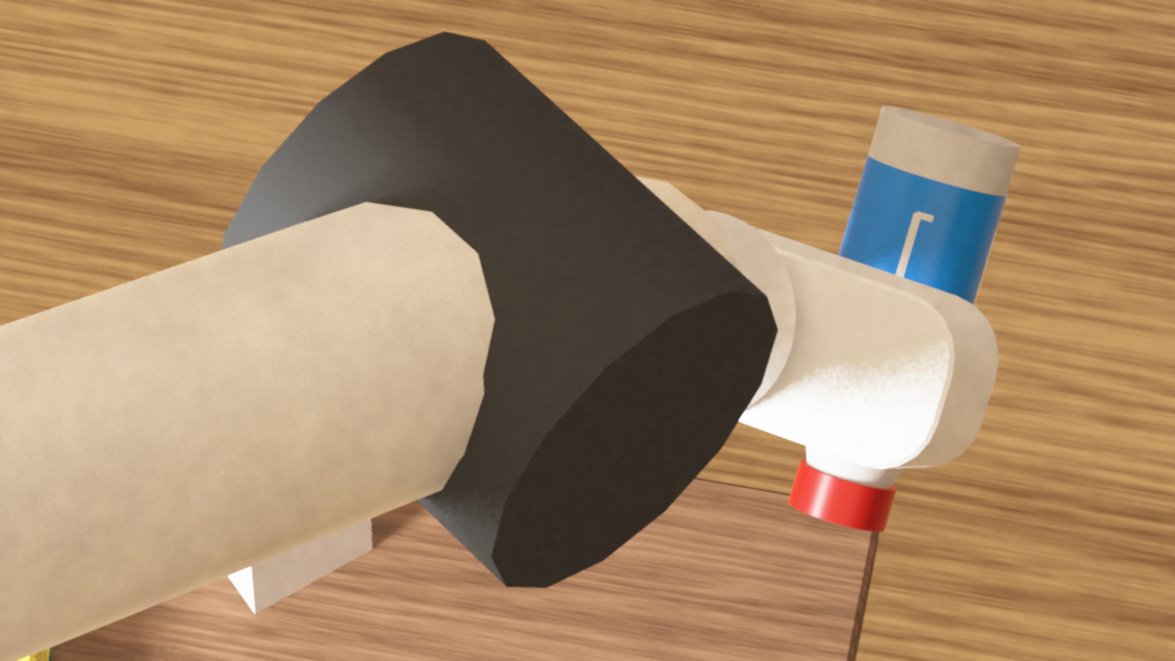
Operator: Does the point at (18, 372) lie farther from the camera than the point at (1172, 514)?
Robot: no
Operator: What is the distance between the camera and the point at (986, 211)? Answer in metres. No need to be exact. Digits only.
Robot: 1.6
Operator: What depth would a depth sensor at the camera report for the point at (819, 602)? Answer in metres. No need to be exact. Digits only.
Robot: 1.8
